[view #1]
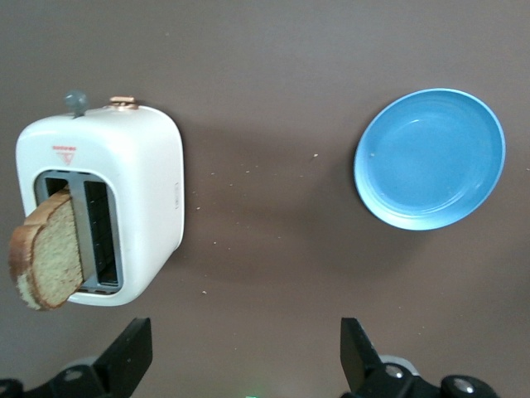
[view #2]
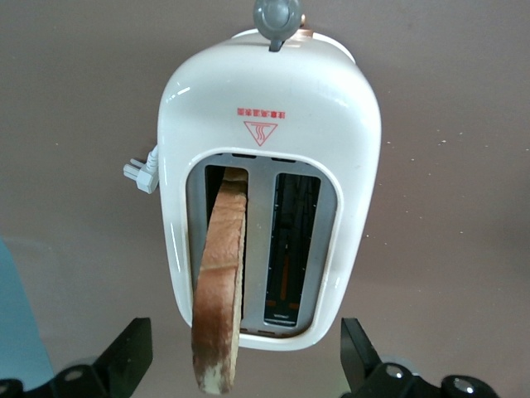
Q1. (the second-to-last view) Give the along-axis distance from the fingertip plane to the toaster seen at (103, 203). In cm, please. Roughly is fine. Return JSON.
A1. {"estimate_cm": 20}

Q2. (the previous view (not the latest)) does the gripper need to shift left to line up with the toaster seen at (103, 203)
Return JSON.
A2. {"estimate": true}

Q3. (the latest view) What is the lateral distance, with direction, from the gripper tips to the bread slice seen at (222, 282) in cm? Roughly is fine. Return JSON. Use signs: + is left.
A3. {"left_cm": 1}

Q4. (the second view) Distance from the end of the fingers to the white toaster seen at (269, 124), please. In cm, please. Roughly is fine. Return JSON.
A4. {"estimate_cm": 10}

